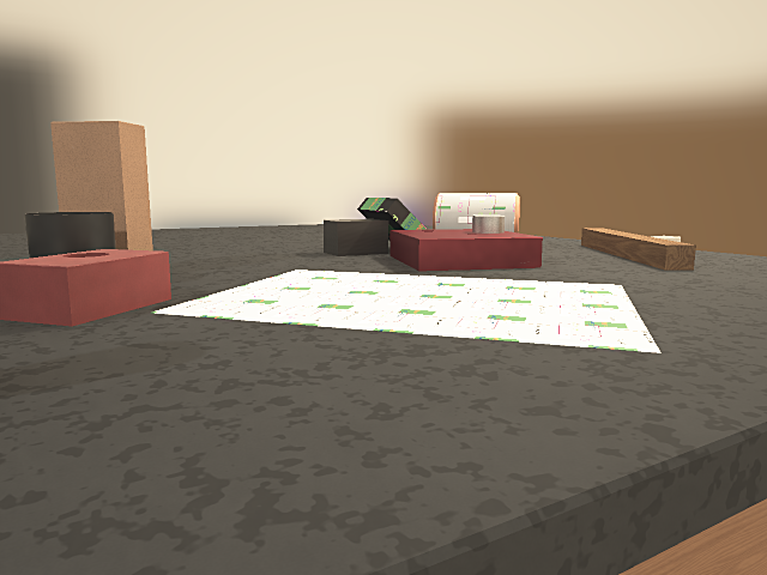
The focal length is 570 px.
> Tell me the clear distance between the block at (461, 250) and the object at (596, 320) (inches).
1.2 in
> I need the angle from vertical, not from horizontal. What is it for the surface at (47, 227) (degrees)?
0 degrees
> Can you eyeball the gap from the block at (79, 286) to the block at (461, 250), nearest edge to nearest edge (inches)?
9.4 in
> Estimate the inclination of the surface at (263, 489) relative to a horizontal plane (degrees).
0 degrees
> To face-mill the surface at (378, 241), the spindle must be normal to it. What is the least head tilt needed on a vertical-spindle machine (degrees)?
90 degrees
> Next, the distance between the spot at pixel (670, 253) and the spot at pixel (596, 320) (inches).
10.8 in
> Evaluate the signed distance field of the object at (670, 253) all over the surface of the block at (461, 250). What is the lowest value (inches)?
4.7 in
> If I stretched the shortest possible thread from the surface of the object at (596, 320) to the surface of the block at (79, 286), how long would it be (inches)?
0.7 in
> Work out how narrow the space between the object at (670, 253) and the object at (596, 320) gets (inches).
4.9 in
